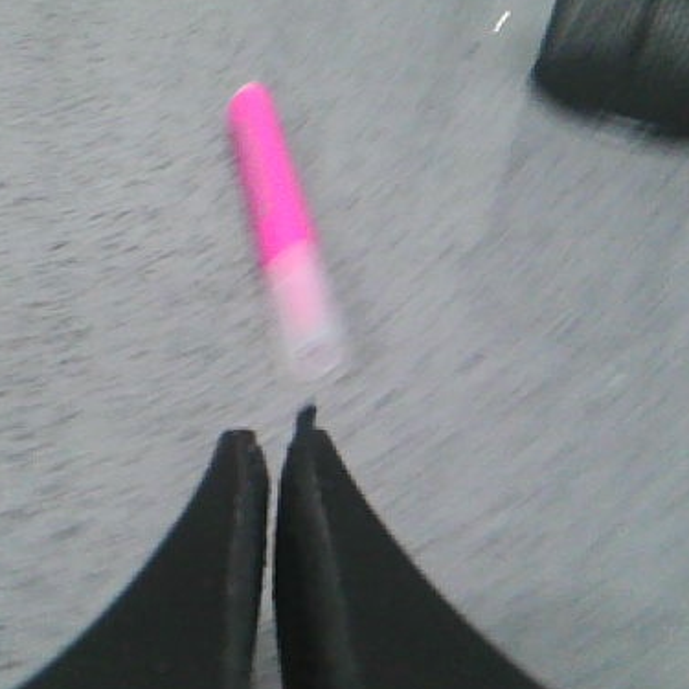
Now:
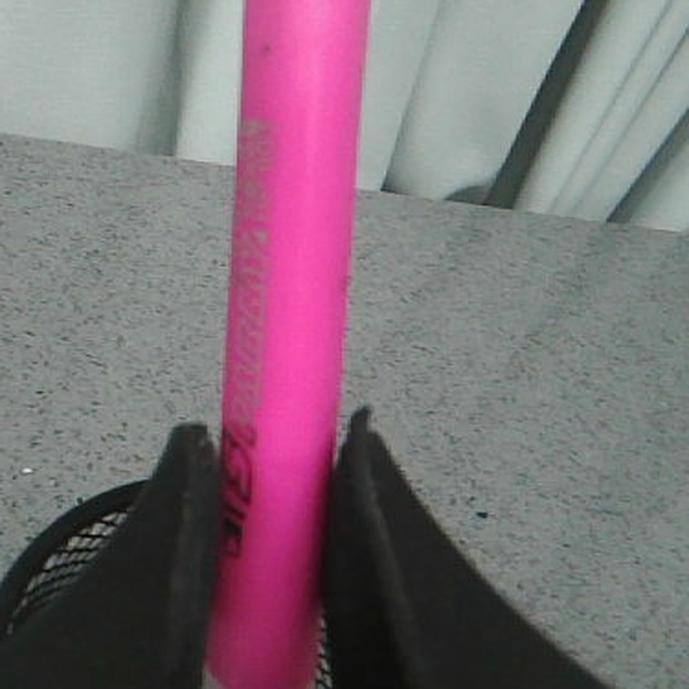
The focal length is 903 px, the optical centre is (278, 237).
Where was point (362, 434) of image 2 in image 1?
on the gripper
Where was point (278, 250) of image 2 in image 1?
moved
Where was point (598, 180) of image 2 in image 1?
out of view
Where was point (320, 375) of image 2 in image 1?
moved
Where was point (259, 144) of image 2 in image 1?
moved
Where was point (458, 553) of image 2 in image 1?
on the gripper
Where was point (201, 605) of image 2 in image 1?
on the gripper
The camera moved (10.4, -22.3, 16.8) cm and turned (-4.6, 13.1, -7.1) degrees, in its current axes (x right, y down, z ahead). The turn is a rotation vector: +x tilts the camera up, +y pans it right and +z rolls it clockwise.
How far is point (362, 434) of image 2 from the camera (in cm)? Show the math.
Match in image 1: it moves with the camera, so can't triangulate
Estimated depth ≈ 11.1 cm
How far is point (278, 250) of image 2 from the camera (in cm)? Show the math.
Match in image 1: it moved, so can't triangulate
Estimated depth ≈ 9.6 cm
